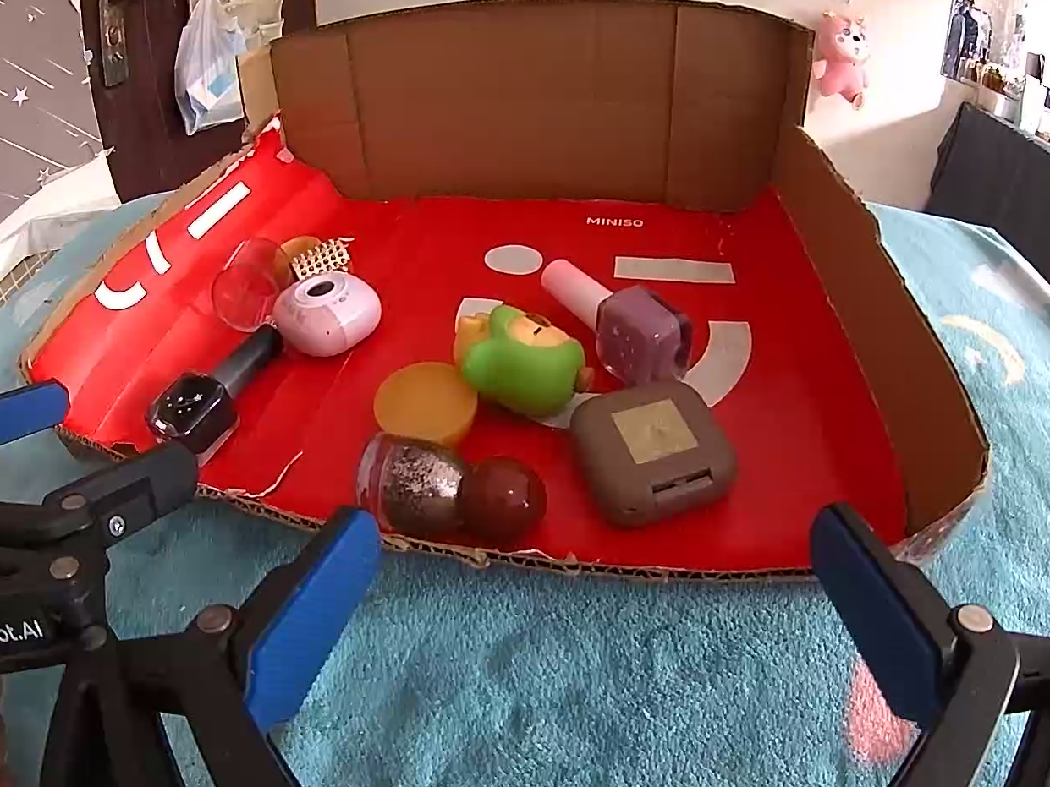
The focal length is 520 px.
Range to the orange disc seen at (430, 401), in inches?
6.9

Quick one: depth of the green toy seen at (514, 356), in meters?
0.172

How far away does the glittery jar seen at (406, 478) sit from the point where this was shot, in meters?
0.142

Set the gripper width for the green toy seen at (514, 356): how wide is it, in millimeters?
33

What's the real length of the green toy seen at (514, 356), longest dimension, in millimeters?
49

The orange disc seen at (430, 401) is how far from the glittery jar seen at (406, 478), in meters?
0.039

